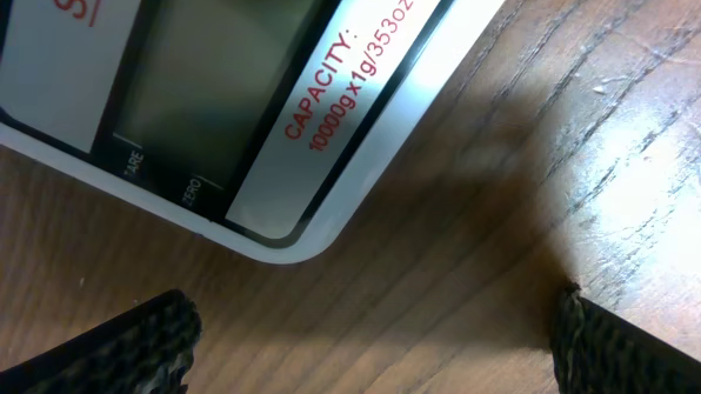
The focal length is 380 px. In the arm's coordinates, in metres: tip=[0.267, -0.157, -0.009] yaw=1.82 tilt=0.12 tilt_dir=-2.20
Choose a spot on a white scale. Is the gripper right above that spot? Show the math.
White scale: pixel (224, 92)
Going straight down, the gripper lands at: (376, 306)
Offset right in the picture ≈ -0.023 m
Offset up in the picture ≈ 0.056 m
Picture right, in the arm's axes = (cos(yaw), sin(yaw)) = (cos(1.82), sin(1.82)) = (-0.247, 0.969)
Picture up, in the arm's axes = (-sin(yaw), cos(yaw)) = (-0.969, -0.247)
Move = offset right × picture right + offset up × picture up = -0.023 × (-0.247, 0.969) + 0.056 × (-0.969, -0.247) = (-0.049, -0.036) m
Goal = tip + move = (0.267, -0.157) + (-0.049, -0.036) = (0.218, -0.193) m
Length of the move = √((-0.049)² + (-0.036)²) = 0.061 m
Lined up (within 0.02 m)? 0.061 ≥ 0.02, so no
